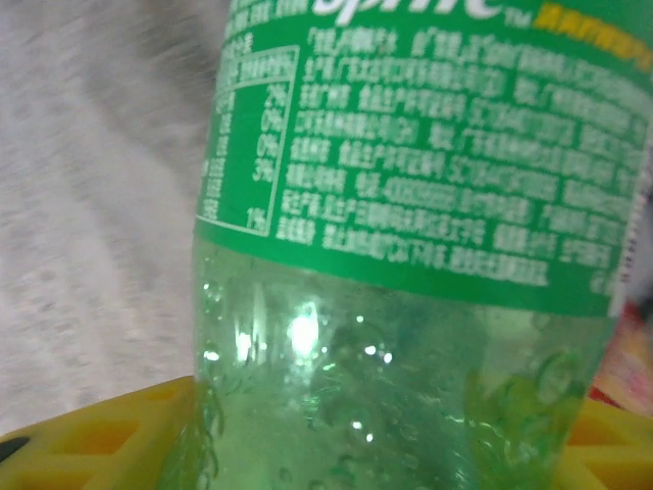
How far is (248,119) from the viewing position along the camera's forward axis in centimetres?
6.3

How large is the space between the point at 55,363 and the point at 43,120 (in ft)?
0.260

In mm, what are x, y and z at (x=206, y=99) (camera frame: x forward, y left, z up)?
(148, 46, 54)

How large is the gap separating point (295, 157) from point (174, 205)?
0.102 m

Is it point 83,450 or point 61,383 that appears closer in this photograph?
point 83,450

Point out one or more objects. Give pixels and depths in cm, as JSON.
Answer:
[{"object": "green Sprite bottle", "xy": [408, 256], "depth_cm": 5.3}]

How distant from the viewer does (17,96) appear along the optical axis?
124 mm

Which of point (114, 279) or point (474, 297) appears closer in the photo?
point (474, 297)

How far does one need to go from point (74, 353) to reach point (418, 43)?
142mm

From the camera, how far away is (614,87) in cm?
5.4

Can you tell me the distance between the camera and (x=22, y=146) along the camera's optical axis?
0.412ft

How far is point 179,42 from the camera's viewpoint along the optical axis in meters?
0.143

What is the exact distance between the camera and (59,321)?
5.17 inches

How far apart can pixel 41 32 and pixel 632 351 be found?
9.87 inches

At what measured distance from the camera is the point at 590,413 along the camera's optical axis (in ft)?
0.228

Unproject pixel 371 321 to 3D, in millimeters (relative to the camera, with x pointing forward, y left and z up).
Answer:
(55, -5, -10)

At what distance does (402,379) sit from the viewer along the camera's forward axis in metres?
0.055
